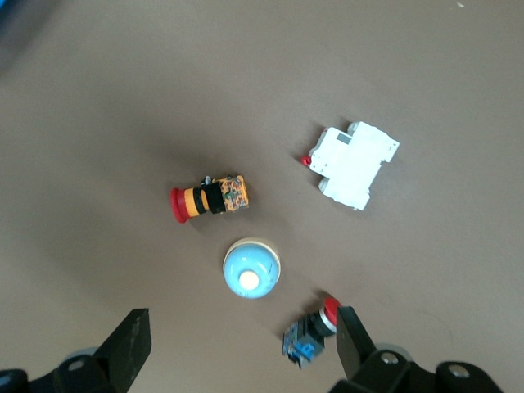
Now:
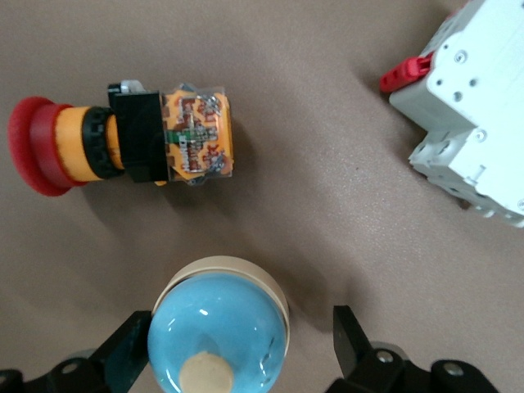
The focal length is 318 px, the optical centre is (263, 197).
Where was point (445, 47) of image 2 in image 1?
[314, 154]
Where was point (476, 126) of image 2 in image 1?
[329, 179]
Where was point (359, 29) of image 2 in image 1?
[290, 139]
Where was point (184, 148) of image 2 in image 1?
[230, 200]
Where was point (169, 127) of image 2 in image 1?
[224, 193]
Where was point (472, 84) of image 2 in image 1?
[325, 165]
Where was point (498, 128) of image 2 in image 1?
[337, 178]
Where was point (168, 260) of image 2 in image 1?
[226, 241]
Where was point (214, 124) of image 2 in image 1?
[239, 189]
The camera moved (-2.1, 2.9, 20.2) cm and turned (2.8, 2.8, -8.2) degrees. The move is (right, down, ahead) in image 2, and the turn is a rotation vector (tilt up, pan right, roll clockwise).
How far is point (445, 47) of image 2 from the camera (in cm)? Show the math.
Match in image 1: (314, 154)
Lens distortion: small
Without the rotation = (314, 154) rotated by (-2.8, -2.8, 8.2) degrees = (302, 176)
Disparity in x = 302 − 445 = -143 px
Pixels from centre = 302 − 263 = 39 px
Depth = (focal length × move right − pixels from centre × move ahead) ÷ disparity = (318 × (-2.1) − 39 × 20.2) ÷ (-143) = (-667.8 − 787.8) ÷ (-143) = -1455.6 ÷ (-143) = 10.2 cm
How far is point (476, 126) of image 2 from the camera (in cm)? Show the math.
Match in image 1: (329, 179)
Lens distortion: small
Without the rotation = (329, 179) rotated by (-2.8, -2.8, 8.2) degrees = (314, 203)
Disparity in x = 314 − 476 = -162 px
Pixels from centre = 314 − 263 = 51 px
Depth = (focal length × move right − pixels from centre × move ahead) ÷ disparity = (318 × (-2.1) − 51 × 20.2) ÷ (-162) = (-667.8 − 1030.2) ÷ (-162) = -1698 ÷ (-162) = 10.5 cm
